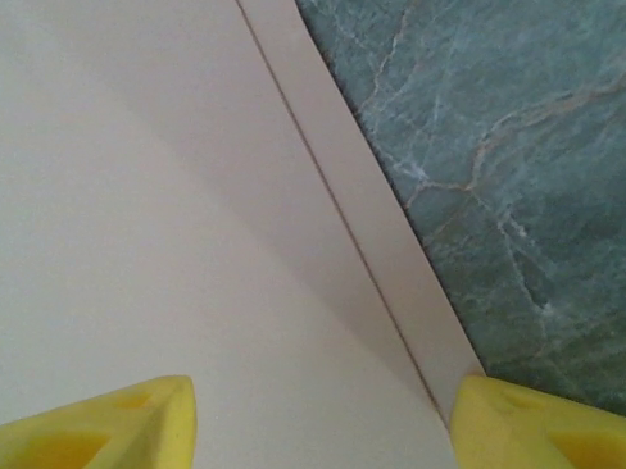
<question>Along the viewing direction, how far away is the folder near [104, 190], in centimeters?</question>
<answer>About 14.6 cm from the camera.</answer>
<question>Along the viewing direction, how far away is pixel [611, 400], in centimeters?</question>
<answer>About 7.7 cm from the camera.</answer>
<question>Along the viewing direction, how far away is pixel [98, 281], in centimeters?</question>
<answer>About 15.7 cm from the camera.</answer>
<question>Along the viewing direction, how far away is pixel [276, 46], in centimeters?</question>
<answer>About 9.9 cm from the camera.</answer>
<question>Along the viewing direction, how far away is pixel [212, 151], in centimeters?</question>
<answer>About 11.6 cm from the camera.</answer>
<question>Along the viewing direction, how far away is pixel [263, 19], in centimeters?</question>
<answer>About 9.9 cm from the camera.</answer>
